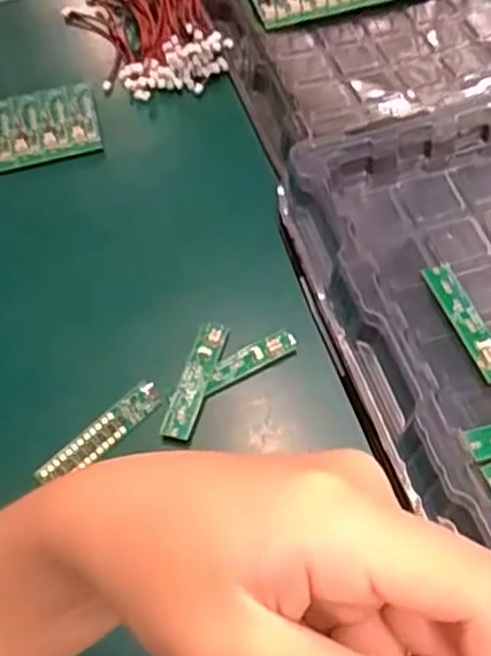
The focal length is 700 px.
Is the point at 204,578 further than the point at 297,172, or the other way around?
the point at 297,172

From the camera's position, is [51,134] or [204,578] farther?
[51,134]

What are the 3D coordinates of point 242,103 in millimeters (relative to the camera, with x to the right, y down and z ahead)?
(-2, -171, 576)

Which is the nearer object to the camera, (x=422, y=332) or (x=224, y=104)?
(x=422, y=332)

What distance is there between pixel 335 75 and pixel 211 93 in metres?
0.10

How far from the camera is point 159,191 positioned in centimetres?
57.8

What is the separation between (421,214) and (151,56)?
0.915 feet

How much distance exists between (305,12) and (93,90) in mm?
186

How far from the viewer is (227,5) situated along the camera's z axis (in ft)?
1.99

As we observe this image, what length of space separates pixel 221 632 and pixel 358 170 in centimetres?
37.1

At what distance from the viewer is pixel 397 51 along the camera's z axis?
0.60 m

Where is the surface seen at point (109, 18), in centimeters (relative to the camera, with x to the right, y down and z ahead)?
(-11.7, -26.3, 65.8)

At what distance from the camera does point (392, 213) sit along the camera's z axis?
459mm

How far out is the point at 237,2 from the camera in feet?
1.98

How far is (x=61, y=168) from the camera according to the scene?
1.833 ft

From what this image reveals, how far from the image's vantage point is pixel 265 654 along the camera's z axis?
0.452 feet

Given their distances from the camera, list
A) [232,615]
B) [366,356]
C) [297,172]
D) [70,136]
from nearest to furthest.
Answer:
1. [232,615]
2. [366,356]
3. [297,172]
4. [70,136]

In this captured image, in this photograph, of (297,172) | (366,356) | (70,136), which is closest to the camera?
(366,356)

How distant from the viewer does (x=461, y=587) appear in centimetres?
12.9

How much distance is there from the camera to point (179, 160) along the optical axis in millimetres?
572

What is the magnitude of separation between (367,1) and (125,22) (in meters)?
0.21

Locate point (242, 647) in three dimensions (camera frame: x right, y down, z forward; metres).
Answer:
(-0.001, 0.067, 0.139)

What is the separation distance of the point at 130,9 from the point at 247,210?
0.21m
